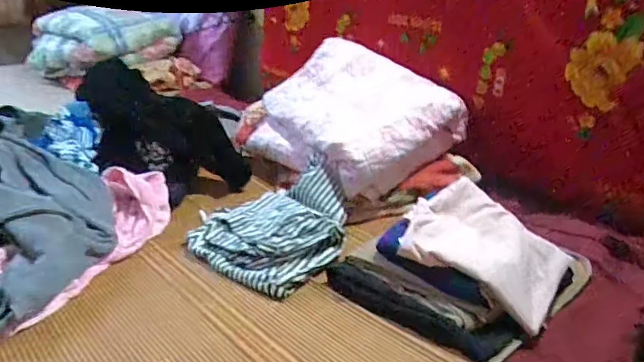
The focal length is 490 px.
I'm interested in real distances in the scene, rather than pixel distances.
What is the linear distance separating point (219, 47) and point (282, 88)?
583 mm

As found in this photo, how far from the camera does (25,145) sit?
3.079 feet

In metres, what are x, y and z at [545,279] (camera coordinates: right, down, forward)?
(0.336, 0.148, 0.743)

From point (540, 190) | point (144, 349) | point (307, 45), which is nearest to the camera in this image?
point (144, 349)

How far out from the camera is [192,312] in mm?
729

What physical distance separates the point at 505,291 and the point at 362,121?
51.6cm

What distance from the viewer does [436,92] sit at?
1.131 meters

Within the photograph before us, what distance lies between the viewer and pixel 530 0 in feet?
3.238

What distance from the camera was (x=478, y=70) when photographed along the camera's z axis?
1075 mm

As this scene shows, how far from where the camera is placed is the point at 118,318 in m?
0.710

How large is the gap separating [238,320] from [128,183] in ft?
1.257

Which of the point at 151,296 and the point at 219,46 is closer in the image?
the point at 151,296

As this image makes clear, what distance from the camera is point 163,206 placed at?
97.1 centimetres

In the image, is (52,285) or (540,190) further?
(540,190)

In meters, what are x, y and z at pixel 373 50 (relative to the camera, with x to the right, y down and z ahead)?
(0.134, -0.340, 1.280)

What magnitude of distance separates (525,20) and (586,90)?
19.0 centimetres

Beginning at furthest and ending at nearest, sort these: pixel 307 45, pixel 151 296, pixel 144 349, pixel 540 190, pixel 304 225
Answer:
pixel 307 45
pixel 540 190
pixel 304 225
pixel 151 296
pixel 144 349

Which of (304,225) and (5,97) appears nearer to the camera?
(304,225)

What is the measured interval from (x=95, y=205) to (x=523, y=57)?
913 mm

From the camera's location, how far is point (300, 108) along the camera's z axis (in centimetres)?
116.3

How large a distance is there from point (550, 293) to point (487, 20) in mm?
601

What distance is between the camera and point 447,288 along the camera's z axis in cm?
71.2

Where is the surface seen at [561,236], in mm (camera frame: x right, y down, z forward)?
(502, 116, 1031)
